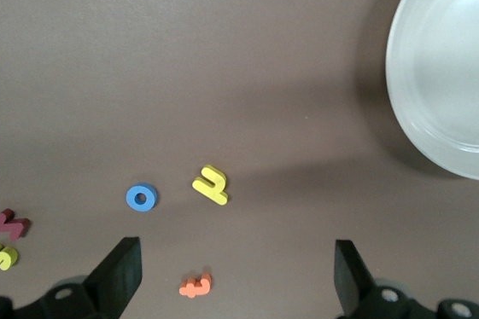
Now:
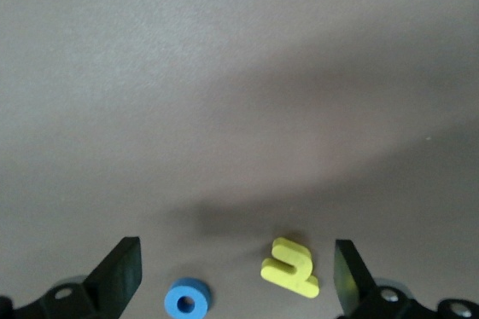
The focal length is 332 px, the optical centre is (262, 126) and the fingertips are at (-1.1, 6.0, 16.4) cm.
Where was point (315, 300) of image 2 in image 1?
[224, 207]
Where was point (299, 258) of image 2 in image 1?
[217, 178]
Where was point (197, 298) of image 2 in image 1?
[148, 195]
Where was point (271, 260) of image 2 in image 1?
[200, 177]
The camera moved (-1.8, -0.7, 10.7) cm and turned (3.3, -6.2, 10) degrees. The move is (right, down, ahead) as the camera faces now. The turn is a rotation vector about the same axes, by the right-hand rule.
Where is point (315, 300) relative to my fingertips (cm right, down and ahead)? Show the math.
Match in image 1: (224, 207)
Lens distortion: small
Without the rotation = (224, 207) rotated by (-3.3, 6.2, -10) degrees = (276, 229)
Parallax in y = 229 - 300 = -71 px
Pixels from centre = 229 - 126 = 103 px
Depth = (focal length × move down - pixels from centre × move ahead) / parallax = (332 × (-0.7) - 103 × 10.7) / (-71) = (-232.4 - 1102.1) / (-71) = -1334.5 / (-71) = 18.8 cm
Right of the camera = (x - centre x) × depth / focal length = (315 - 262) × 18.8 / 332 = 3.0 cm
Down from the camera = (y - centre y) × depth / focal length = (300 - 126) × 18.8 / 332 = 9.9 cm
From the fingertips = (right, down, depth) - fingertips = (3.0, 9.9, 18.8) - (-1.1, 6.0, 16.4) = (4.1, 3.9, 2.4) cm
Would the fingertips close on that exact spot? no
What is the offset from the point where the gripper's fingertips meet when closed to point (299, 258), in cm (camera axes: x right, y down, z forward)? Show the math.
Match in image 1: (217, 178)
Lens distortion: small
Without the rotation = (217, 178) rotated by (-3.3, 6.2, -10) degrees = (264, 201)
Parallax in y = 201 - 258 = -57 px
Pixels from centre = 201 - 126 = 75 px
Depth = (focal length × move down - pixels from centre × move ahead) / parallax = (332 × (-0.7) - 75 × 10.7) / (-57) = (-232.4 - 802.5) / (-57) = -1034.9 / (-57) = 18.2 cm
Right of the camera = (x - centre x) × depth / focal length = (299 - 262) × 18.2 / 332 = 2.0 cm
Down from the camera = (y - centre y) × depth / focal length = (258 - 126) × 18.2 / 332 = 7.2 cm
From the fingertips = (right, down, depth) - fingertips = (2.0, 7.2, 18.2) - (-1.1, 6.0, 16.4) = (3.1, 1.2, 1.8) cm
Would the fingertips close on that exact spot? no
